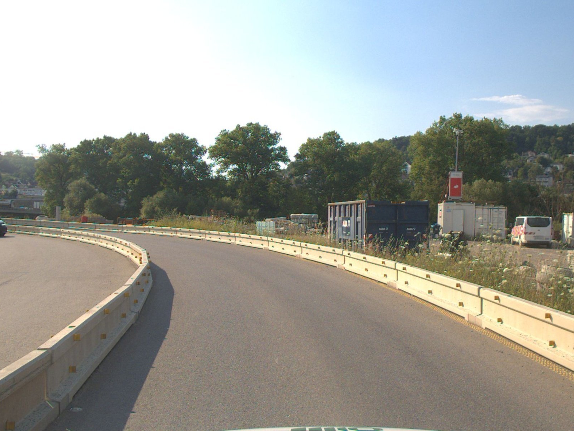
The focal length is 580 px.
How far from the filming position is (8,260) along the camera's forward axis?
20.3 m

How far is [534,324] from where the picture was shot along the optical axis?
260 inches

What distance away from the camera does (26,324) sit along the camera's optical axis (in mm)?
8438

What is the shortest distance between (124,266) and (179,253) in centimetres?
474

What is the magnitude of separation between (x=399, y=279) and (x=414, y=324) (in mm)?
4088

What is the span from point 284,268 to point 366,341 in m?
9.34

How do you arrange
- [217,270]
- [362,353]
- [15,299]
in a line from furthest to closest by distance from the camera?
[217,270], [15,299], [362,353]

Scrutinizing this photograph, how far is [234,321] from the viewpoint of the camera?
8319mm

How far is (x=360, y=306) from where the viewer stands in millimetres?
9589

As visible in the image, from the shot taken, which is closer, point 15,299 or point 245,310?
point 245,310

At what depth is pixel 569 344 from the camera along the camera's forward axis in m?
5.87

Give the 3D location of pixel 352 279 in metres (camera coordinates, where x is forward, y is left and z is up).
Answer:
(13.40, -1.53, -1.41)

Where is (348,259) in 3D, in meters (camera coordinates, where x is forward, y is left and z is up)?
(15.84, -1.69, -1.15)

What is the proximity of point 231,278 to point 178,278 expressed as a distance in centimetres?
127

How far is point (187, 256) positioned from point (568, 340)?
15837 mm

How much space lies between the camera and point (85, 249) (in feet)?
83.0

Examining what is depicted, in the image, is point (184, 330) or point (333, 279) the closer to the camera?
point (184, 330)

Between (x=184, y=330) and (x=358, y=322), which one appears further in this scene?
(x=358, y=322)

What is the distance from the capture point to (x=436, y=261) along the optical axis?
12.2 m

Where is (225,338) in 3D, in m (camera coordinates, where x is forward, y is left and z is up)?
(7.20, 0.75, -1.45)

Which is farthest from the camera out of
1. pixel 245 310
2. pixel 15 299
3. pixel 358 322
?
pixel 15 299

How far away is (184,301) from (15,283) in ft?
18.4

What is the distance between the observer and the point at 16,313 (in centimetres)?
935
